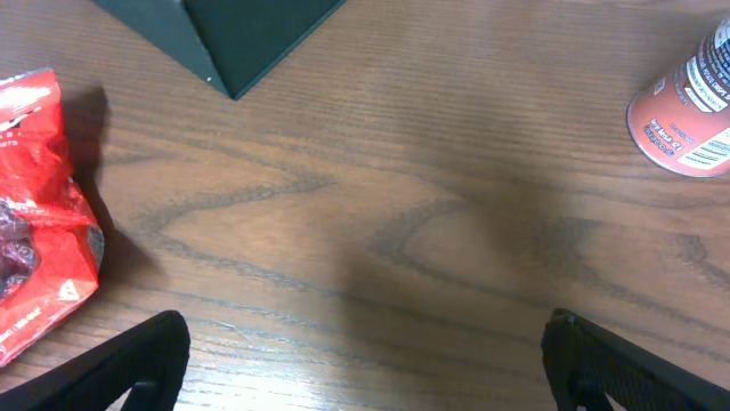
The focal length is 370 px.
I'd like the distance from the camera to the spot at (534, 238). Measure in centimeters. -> 21.0
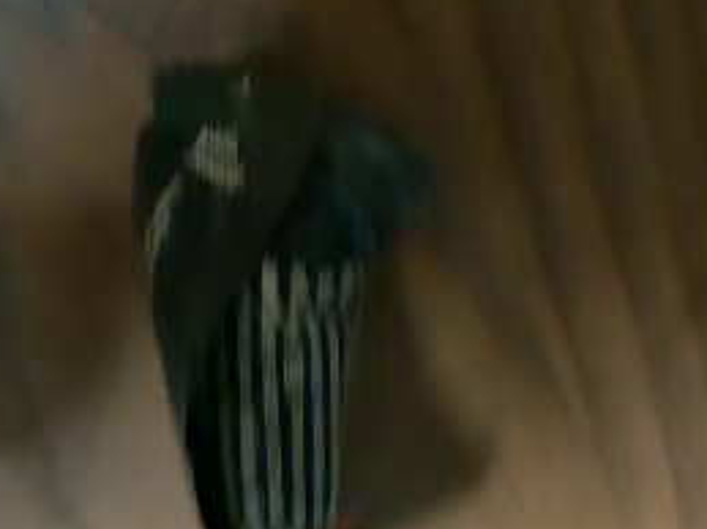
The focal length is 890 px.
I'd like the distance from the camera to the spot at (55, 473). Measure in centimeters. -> 11.3
